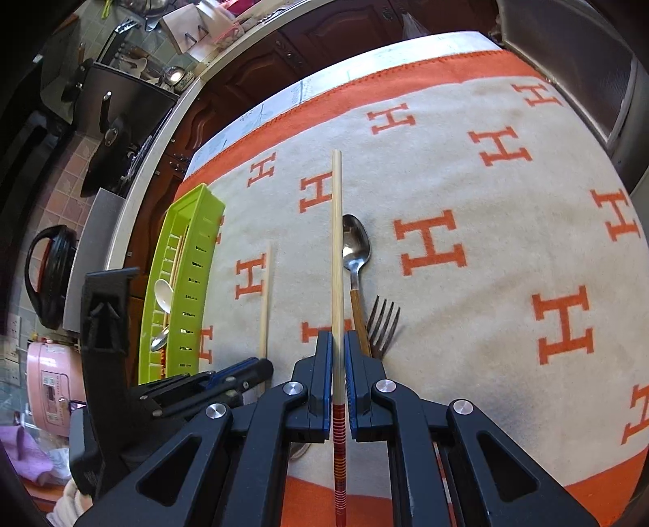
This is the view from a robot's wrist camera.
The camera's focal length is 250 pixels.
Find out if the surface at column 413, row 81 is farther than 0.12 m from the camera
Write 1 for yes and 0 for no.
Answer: 1
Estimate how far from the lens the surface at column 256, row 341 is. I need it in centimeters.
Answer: Roughly 22.1 cm.
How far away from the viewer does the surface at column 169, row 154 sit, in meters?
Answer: Roughly 0.533 m.
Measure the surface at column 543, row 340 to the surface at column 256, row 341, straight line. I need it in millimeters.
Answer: It comes to 233 mm.
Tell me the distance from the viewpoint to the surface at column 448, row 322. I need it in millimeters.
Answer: The depth is 148 mm.
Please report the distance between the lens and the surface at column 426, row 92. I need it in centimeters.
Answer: That's 20.2 cm.
